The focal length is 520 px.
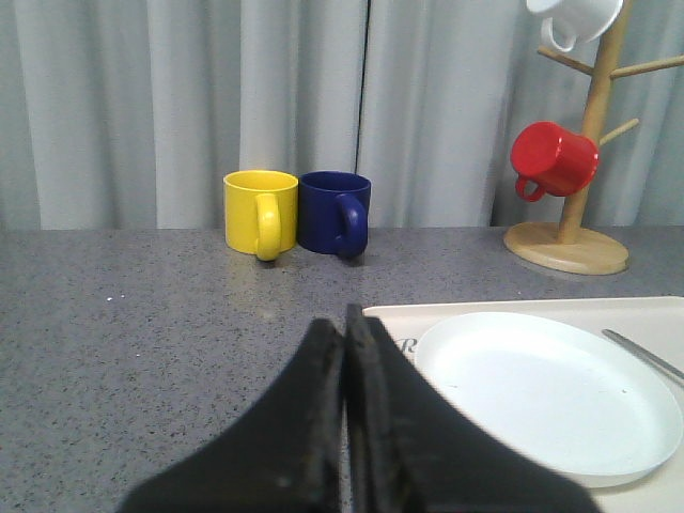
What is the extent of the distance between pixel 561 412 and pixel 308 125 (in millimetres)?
445

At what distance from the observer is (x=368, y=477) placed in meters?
0.09

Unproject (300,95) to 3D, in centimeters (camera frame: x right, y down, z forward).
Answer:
(-5.3, -17.3, 66.2)

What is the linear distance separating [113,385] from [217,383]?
0.243 ft

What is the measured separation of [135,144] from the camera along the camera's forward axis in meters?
0.66

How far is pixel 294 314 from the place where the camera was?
49.5 cm

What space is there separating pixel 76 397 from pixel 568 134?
526mm

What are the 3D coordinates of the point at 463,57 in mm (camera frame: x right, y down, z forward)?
(150, -219, 657)

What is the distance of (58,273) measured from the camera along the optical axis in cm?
55.3

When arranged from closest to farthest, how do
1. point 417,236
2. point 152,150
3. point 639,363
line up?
point 639,363 → point 152,150 → point 417,236

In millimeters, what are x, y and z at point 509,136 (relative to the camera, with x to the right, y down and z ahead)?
(225, -131, 712)

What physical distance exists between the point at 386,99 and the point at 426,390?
1.975 ft

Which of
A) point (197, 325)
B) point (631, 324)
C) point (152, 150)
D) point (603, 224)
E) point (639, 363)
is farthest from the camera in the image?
point (603, 224)

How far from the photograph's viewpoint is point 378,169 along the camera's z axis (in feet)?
2.26

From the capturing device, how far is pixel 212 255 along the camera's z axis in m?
0.61

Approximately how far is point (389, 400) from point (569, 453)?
32.2 cm

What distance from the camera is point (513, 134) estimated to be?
718mm

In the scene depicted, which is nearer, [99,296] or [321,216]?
[99,296]

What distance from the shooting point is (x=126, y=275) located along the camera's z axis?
55.4 centimetres

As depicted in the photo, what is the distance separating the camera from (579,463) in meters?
0.34

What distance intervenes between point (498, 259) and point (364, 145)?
218mm

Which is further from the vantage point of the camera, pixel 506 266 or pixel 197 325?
pixel 506 266
